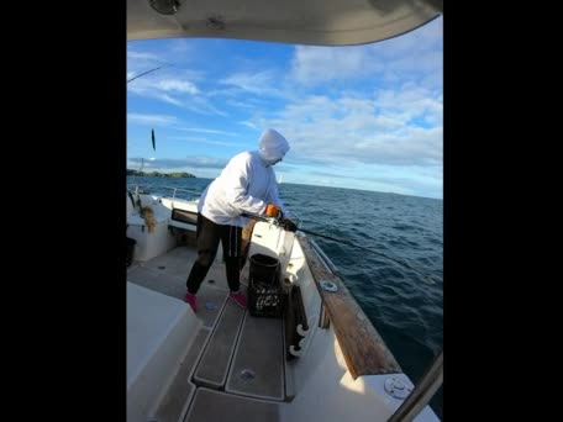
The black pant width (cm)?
around 40 centimetres

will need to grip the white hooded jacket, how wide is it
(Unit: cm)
around 68 centimetres

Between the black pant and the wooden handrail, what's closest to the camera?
the wooden handrail

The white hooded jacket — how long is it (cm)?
around 96 centimetres

